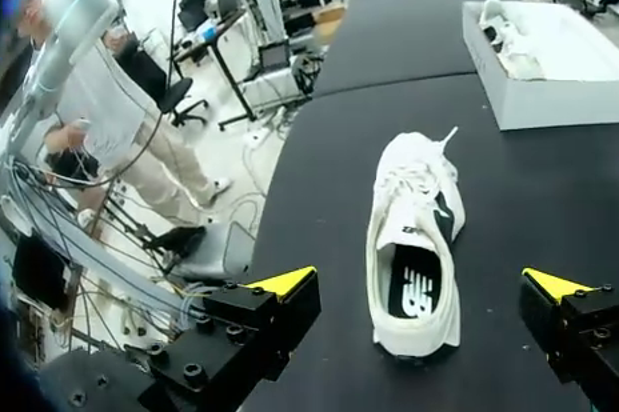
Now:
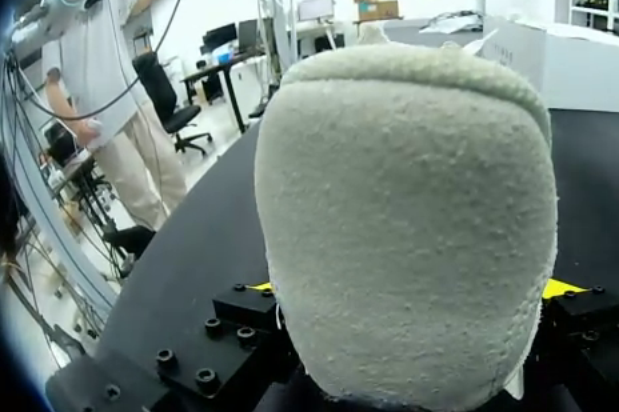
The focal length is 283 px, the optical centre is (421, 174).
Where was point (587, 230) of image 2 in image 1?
[508, 258]
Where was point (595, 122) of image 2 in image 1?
[547, 144]
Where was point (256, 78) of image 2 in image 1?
[243, 38]
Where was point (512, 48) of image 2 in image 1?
[484, 60]
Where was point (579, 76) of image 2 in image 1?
[538, 107]
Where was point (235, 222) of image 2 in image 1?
[310, 262]
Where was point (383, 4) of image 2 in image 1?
out of view
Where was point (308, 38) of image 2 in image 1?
out of view
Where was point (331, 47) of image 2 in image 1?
out of view
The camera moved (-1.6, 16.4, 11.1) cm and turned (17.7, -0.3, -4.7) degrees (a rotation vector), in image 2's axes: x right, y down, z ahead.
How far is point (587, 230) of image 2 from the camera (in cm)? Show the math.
Same point in image 1: (508, 258)
Lens distortion: too large to triangulate
Depth: about 16.0 cm
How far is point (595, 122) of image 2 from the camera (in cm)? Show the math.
Same point in image 1: (547, 144)
Lens distortion: too large to triangulate
Depth: about 30.3 cm
